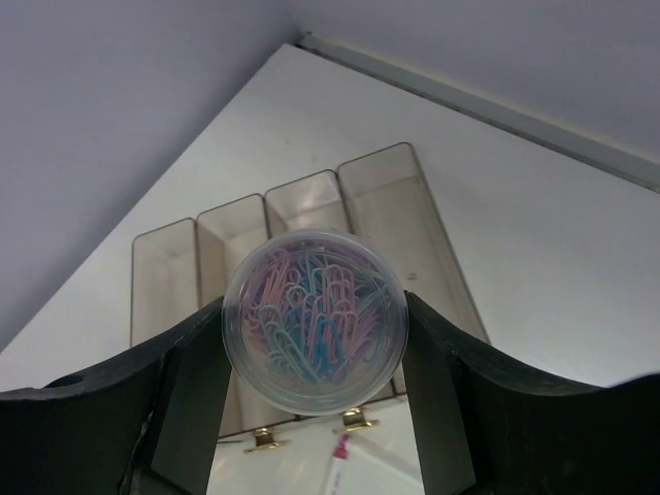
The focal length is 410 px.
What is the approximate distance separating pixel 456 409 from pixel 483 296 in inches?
12.19

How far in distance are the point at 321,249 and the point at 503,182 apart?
33.2 centimetres

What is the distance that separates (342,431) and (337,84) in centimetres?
41.1

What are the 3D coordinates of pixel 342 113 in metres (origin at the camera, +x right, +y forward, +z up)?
(0.014, 0.503, 0.169)

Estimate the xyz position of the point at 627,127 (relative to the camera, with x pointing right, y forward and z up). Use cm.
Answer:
(28.7, 39.1, 11.9)

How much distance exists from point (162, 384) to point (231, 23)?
1.880ft

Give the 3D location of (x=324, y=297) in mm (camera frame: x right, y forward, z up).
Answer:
(-2, 133, -15)

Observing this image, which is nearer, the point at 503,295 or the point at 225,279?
the point at 503,295

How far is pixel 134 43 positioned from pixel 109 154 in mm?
136

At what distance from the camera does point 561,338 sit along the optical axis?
1.108 ft

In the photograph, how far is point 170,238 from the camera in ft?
1.43

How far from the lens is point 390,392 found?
12.15 inches

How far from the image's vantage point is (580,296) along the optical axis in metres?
0.35

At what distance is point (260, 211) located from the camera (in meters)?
0.44

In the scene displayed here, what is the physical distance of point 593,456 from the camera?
0.04m

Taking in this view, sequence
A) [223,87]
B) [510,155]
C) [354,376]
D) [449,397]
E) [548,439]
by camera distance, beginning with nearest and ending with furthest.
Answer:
[548,439] → [449,397] → [354,376] → [510,155] → [223,87]

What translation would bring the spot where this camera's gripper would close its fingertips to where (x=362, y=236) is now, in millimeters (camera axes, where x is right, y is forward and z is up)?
(37, 274, 33)

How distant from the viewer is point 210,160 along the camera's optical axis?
1.752 feet

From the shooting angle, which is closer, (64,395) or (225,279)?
(64,395)

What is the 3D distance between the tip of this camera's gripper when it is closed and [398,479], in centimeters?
25.2

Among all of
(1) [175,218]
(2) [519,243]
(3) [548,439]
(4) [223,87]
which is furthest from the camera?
(4) [223,87]

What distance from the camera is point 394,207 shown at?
16.86 inches

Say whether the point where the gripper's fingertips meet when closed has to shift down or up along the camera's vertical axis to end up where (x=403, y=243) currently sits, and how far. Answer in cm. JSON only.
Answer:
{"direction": "up", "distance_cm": 2.6}

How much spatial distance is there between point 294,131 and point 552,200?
0.30 meters

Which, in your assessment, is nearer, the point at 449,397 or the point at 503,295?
the point at 449,397

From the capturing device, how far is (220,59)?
1.826 ft

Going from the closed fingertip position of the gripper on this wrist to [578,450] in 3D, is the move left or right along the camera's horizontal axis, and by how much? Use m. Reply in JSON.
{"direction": "right", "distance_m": 0.034}
